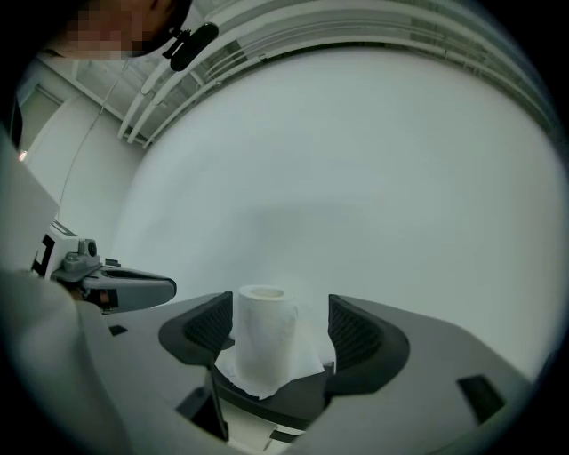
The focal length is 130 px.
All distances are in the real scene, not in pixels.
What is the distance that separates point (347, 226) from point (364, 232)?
2.6cm

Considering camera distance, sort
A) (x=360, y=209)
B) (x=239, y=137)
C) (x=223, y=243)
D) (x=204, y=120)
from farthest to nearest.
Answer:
(x=204, y=120) > (x=239, y=137) > (x=223, y=243) > (x=360, y=209)

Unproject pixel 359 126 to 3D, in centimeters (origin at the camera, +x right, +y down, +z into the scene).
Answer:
(15.8, -21.2, 22.0)

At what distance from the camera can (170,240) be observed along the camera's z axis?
0.32m

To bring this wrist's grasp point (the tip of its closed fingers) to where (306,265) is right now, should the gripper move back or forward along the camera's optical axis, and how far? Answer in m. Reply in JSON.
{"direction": "forward", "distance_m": 0.084}

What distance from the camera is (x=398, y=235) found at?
0.516 feet

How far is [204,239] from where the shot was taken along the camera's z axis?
0.27 m

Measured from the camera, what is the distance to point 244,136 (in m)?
0.32

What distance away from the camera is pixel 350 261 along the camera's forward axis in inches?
6.78

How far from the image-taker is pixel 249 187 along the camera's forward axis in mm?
259

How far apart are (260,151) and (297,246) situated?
230 millimetres

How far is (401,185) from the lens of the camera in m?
0.17

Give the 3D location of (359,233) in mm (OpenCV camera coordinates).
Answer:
(108, 8, 177)

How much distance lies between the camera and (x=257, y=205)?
0.24 m

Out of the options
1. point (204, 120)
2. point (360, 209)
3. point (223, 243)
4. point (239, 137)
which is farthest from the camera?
point (204, 120)

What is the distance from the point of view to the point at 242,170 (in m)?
0.28

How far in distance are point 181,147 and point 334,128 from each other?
0.62m

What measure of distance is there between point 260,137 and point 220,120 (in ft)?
0.92

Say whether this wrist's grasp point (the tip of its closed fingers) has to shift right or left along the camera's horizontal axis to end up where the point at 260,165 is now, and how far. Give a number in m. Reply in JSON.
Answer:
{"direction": "left", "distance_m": 0.044}

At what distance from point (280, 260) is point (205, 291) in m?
0.17

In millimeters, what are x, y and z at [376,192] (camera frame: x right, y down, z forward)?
(144, -55, 182)

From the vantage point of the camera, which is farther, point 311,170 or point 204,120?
point 204,120

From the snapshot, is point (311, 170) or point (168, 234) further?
point (168, 234)

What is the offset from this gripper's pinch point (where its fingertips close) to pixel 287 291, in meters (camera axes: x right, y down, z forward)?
(0.012, 0.041, 0.082)

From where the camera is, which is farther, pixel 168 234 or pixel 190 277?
pixel 168 234

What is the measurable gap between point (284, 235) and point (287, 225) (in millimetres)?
17

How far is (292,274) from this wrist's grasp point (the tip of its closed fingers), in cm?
9.0
